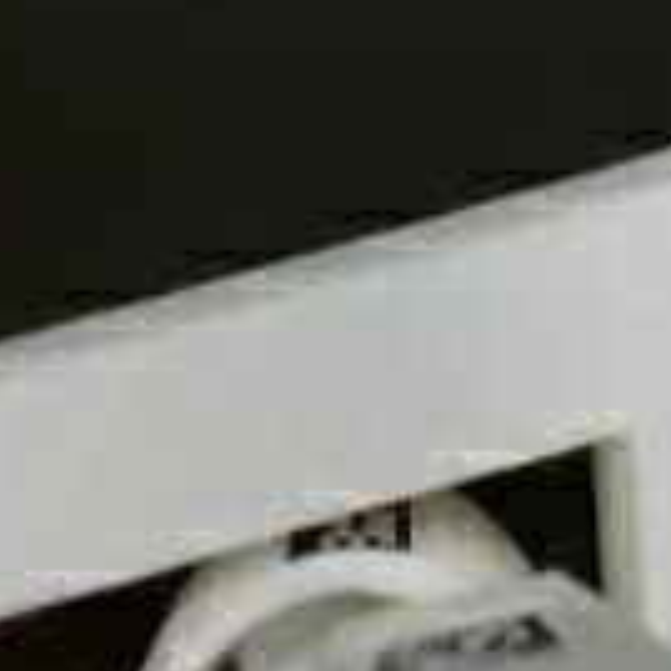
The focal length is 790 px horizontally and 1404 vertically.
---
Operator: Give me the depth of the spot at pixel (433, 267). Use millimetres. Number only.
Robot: 115
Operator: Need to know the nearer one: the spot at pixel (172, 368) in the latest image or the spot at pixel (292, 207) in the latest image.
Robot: spot at pixel (172, 368) in the latest image
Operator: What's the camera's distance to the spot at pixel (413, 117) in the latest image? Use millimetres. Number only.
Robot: 142
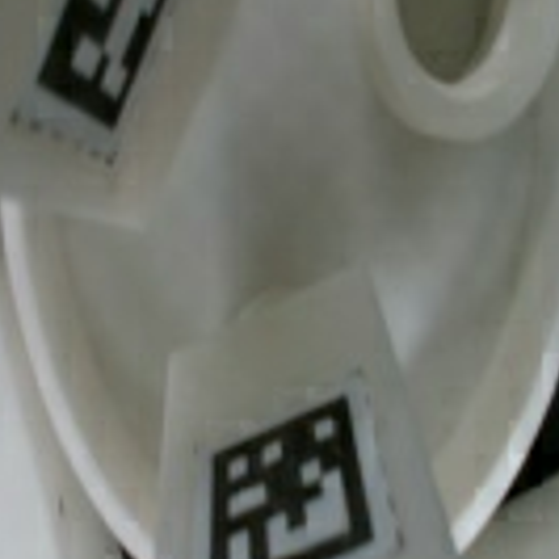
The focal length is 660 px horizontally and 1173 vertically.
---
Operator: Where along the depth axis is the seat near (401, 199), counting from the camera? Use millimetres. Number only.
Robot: 138
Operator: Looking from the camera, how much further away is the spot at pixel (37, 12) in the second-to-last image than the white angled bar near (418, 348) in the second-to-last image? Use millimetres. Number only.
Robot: 30
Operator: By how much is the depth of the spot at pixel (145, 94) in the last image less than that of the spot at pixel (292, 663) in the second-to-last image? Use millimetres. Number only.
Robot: 43
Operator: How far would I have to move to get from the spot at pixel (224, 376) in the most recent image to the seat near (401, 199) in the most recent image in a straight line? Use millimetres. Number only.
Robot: 50
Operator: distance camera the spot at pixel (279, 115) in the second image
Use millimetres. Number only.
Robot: 136
